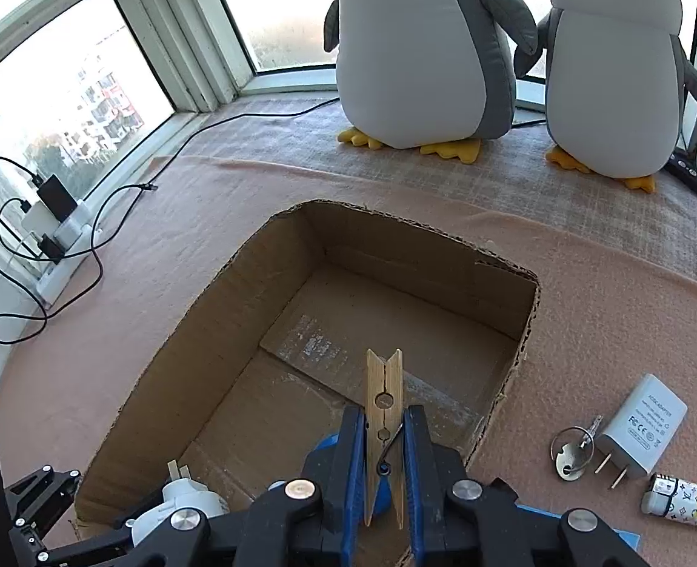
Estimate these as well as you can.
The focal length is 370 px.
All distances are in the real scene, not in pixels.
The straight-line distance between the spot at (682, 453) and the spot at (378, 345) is 20.2 cm.
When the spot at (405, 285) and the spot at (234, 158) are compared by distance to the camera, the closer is the spot at (405, 285).
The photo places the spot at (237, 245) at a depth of 33.5 cm.
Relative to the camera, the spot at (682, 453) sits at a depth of 13.1 cm.
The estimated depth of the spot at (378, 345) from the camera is 22.5 cm.
